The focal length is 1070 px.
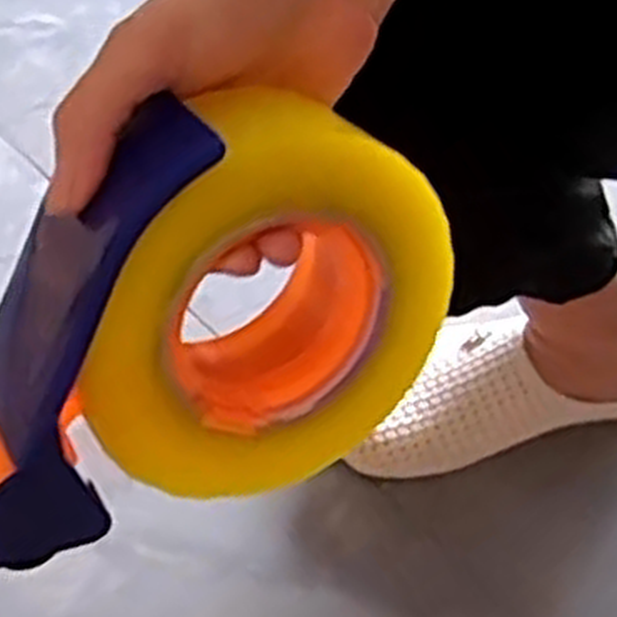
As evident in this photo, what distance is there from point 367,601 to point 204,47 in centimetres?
43.7

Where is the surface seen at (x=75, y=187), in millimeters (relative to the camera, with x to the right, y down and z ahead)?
(-68, -35, 310)

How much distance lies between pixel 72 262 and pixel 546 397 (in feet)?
1.440

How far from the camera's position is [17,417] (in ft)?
1.070

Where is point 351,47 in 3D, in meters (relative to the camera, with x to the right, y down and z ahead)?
(0.014, -0.085, 0.343)

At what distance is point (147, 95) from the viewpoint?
31.4cm

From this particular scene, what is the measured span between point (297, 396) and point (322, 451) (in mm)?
24

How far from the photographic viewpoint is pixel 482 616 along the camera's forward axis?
0.670 m

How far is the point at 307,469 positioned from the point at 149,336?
0.291ft

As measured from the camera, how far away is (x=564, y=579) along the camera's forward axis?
2.257 feet

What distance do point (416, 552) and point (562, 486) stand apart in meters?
0.108

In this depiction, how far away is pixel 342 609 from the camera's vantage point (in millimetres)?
662

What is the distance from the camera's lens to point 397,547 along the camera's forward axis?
0.683 meters

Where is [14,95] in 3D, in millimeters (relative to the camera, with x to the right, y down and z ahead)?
(-242, -174, 868)

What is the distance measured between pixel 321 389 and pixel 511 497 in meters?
0.371

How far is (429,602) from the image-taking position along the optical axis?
67.0 cm

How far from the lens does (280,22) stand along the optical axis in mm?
322

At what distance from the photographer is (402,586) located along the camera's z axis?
2.205ft
